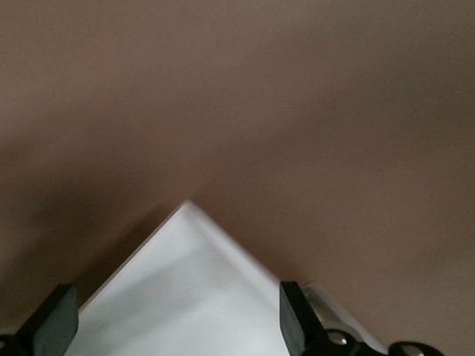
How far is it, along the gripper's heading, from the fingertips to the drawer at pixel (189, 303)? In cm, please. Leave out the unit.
14.3
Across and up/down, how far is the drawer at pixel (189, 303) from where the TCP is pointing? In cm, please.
right 0.2 and down 8.8
